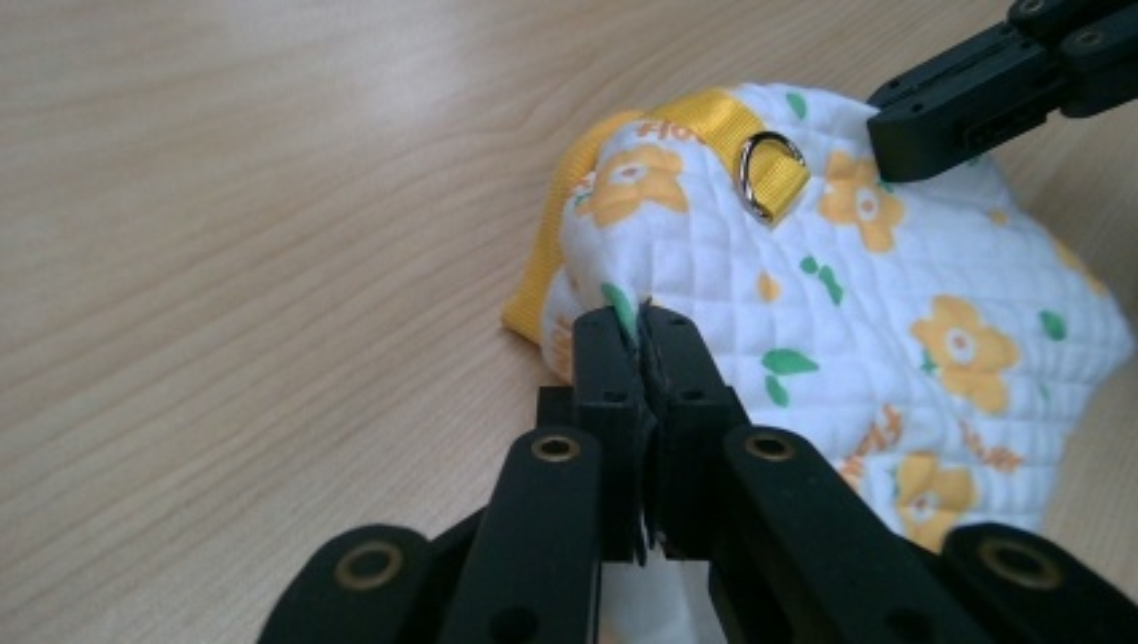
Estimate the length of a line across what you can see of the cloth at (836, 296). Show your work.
Physical size ~ 15.2 cm
Edges: (561, 168), (1079, 410)
Apparent size = sqrt((1079 - 561)**2 + (410 - 168)**2) = 572 px
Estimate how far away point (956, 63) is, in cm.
15.3
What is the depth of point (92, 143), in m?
0.192
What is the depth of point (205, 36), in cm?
22.8
